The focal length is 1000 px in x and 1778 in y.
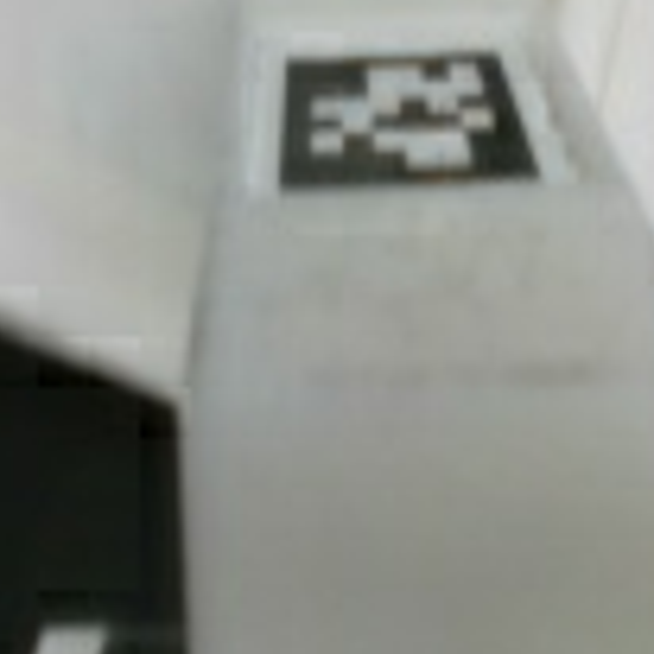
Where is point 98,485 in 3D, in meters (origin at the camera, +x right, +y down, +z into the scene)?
(-0.037, 0.014, 0.165)

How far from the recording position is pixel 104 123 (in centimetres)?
14.9

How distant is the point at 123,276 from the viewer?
138 mm

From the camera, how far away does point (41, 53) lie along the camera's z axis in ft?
0.481

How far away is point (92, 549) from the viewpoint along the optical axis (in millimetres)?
167

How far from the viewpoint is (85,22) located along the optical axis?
14.6cm

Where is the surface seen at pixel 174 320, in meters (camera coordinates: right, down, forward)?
(-0.021, -0.001, 0.136)

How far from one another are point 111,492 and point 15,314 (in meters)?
0.035

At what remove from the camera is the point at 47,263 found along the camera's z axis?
5.36 inches

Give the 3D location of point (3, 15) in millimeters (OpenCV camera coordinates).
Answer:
(-47, -25, 146)

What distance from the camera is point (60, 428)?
162 millimetres

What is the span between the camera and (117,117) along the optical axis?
14.9cm

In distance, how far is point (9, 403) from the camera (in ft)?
0.529
